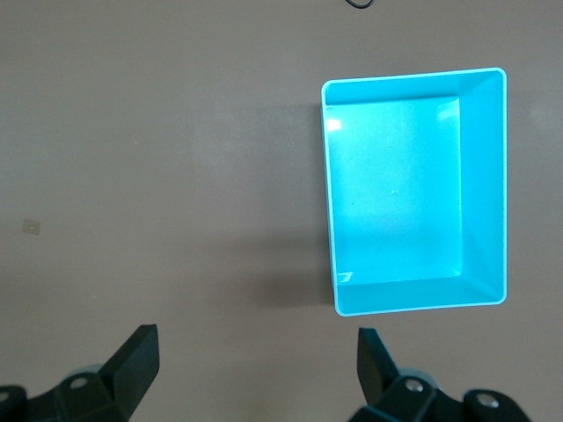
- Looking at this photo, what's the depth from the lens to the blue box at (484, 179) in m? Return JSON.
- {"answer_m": 0.496}
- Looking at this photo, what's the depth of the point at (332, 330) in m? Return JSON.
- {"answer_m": 0.579}
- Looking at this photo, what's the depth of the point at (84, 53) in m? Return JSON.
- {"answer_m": 0.526}
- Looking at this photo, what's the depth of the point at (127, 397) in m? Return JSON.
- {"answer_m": 0.121}
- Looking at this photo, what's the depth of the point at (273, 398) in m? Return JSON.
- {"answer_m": 0.594}
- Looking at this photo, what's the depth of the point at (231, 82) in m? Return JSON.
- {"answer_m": 0.531}
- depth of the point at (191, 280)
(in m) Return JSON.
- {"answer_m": 0.569}
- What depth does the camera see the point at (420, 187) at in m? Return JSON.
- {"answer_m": 0.553}
